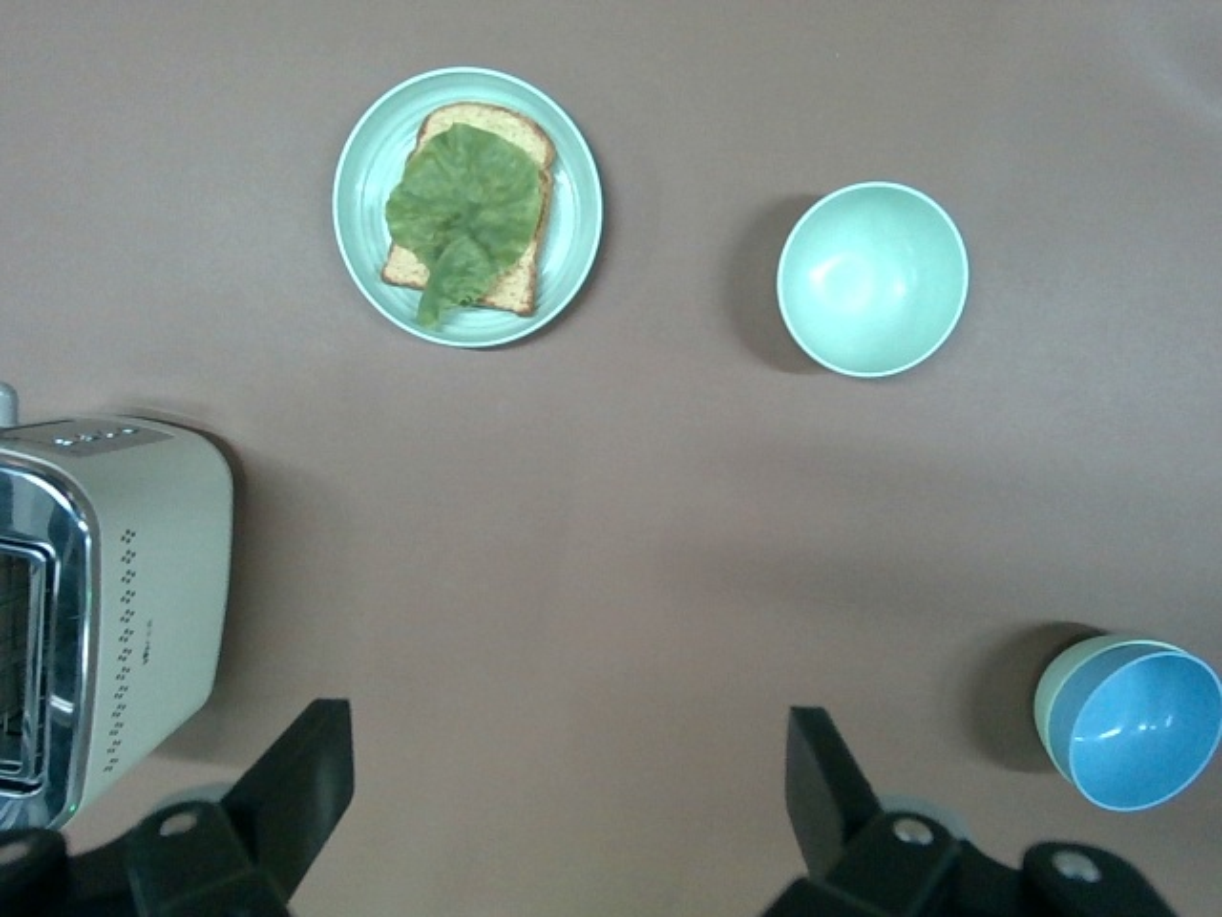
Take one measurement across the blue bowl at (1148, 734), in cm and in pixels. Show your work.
Actual size ~ 13.6 cm
Opposite edges: (1127, 639), (1127, 810)
Size in the image = 810 - 639 = 171 px
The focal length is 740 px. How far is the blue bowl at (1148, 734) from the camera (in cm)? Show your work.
Depth = focal length * actual size / size in the image = 740 * 13.6 / 171 = 58.9 cm
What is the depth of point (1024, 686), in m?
0.62
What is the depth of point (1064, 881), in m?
0.09
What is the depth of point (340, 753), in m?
0.15
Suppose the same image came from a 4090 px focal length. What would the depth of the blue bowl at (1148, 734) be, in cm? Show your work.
Depth = focal length * actual size / size in the image = 4090 * 13.6 / 171 = 325.3 cm
